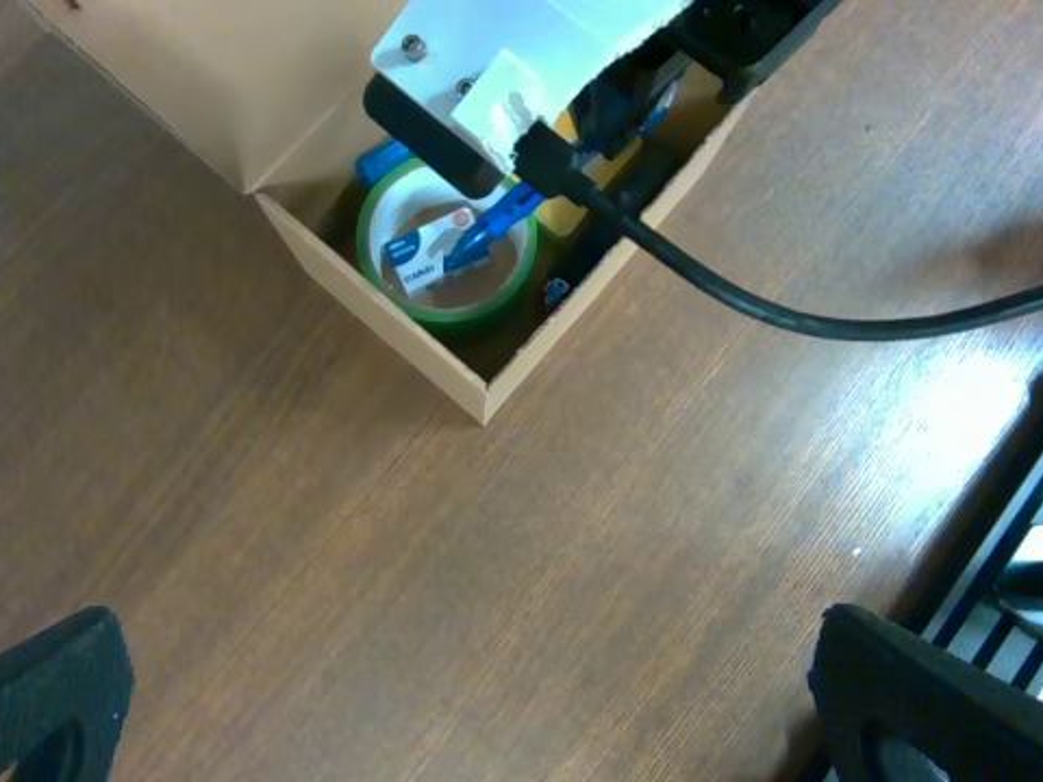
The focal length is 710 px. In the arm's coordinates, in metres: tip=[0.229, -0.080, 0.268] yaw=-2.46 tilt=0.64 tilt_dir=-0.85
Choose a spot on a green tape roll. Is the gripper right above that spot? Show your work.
Green tape roll: pixel (413, 187)
Going straight down, the gripper lands at: (492, 554)
Error right in the picture ≈ -0.042 m
Error up in the picture ≈ 0.187 m
Picture right, in the arm's axes = (cos(yaw), sin(yaw)) = (cos(-2.46), sin(-2.46)) = (-0.777, -0.630)
Picture up, in the arm's axes = (-sin(yaw), cos(yaw)) = (0.630, -0.777)
Move = error right × picture right + error up × picture up = -0.042 × (-0.777, -0.630) + 0.187 × (0.630, -0.777) = (0.150, -0.119) m
Target = tip + move = (0.229, -0.080) + (0.150, -0.119) = (0.379, -0.199) m
Length of the move = √(0.150² + (-0.119)²) = 0.191 m
Lined up (within 0.02 m)? 0.191 ≥ 0.02, so no
